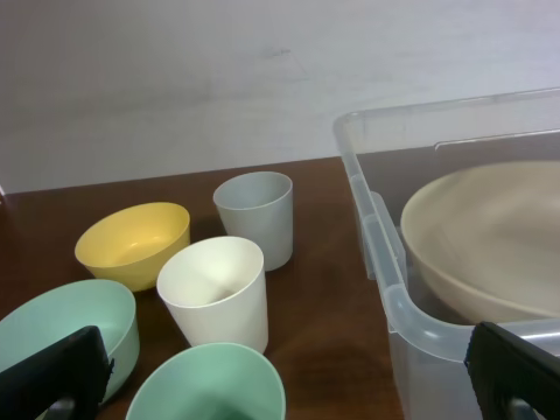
The distance between the lens and the surface at <453, 341> is eleven centimetres.
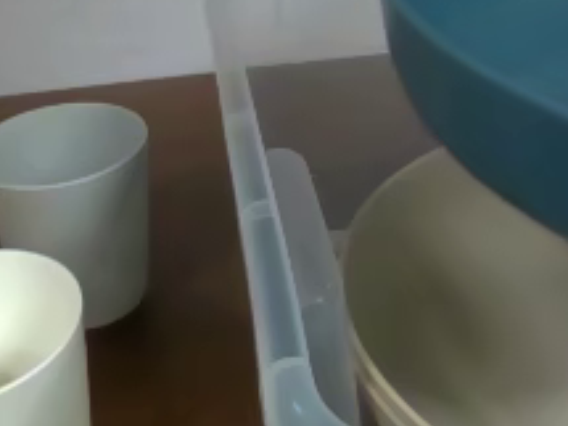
The distance between the lens and the surface at <40, 228> is thirty-four centimetres.
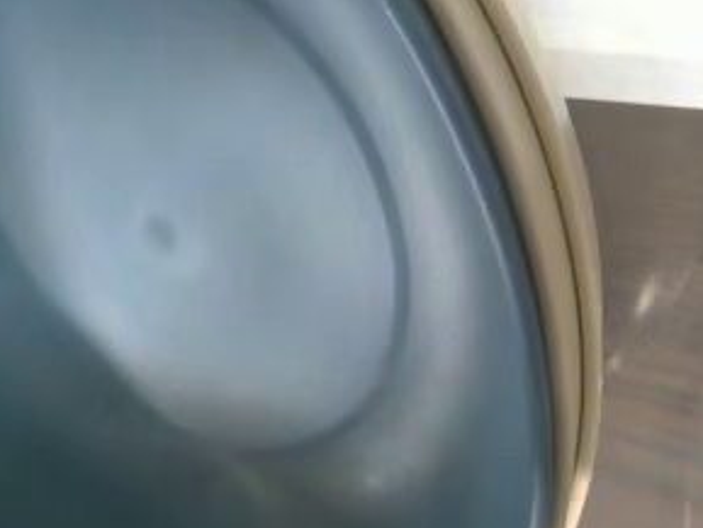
The distance between the lens and the surface at <621, 244> is sixteen centimetres.
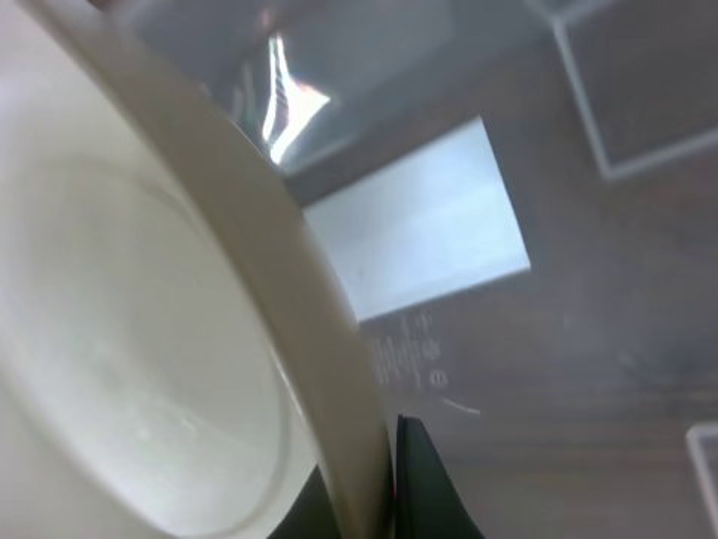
The distance between the lens and the surface at <627, 131> is nineteen centimetres.
